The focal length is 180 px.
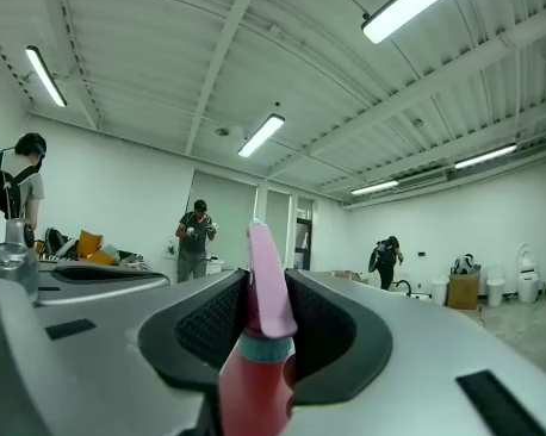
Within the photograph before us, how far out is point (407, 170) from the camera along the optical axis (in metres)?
3.47

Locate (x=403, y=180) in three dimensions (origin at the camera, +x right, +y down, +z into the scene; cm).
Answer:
(304.6, -75.9, 360.7)

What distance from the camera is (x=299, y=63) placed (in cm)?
137.5

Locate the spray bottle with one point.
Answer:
[253, 386]

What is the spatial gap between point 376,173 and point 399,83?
2.38m

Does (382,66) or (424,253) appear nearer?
(382,66)

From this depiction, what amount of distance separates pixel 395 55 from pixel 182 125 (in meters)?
3.11

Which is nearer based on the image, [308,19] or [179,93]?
[308,19]

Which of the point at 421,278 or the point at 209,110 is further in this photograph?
the point at 421,278

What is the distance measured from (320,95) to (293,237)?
3.51 meters

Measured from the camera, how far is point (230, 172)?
3909mm

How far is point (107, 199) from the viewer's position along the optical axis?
2576mm

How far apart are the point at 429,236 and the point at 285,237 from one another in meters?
3.54

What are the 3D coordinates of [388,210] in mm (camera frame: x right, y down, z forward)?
(3109, -116, 4439)

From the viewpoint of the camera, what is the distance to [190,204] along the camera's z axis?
3456 mm

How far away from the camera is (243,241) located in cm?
408.0

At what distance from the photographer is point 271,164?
12.877ft

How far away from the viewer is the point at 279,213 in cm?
464.4
